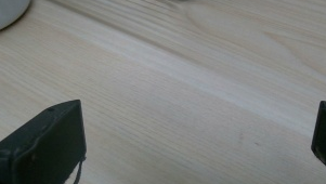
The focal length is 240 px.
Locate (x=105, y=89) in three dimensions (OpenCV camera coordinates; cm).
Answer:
(-3.8, -0.2, 15.9)

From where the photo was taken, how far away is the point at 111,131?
143 millimetres

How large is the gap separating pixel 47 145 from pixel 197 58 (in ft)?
0.398

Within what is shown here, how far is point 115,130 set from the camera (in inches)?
5.64

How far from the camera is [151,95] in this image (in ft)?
0.504

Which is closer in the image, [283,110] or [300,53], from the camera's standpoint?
[283,110]

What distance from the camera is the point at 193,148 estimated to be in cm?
13.3

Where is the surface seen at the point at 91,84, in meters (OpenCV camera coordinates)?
(-0.048, -0.005, 0.162)

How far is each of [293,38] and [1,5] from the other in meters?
0.220

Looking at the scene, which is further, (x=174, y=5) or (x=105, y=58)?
(x=174, y=5)

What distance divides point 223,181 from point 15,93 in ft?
0.473

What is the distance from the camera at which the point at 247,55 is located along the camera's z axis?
0.165 metres

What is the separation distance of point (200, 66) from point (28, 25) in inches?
5.71

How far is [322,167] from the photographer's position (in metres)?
0.122

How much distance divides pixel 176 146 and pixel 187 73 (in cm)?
5.2

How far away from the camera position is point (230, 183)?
0.401ft

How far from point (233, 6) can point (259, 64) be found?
61 mm

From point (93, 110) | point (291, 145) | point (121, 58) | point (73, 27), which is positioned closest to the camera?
point (291, 145)

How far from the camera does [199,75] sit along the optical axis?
159mm

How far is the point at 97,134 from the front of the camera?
0.142 meters

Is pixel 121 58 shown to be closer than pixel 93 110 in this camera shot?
No

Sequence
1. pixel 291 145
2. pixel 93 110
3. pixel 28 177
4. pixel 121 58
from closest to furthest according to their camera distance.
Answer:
pixel 28 177, pixel 291 145, pixel 93 110, pixel 121 58

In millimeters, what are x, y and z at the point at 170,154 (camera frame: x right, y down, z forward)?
(4, 35, 133)
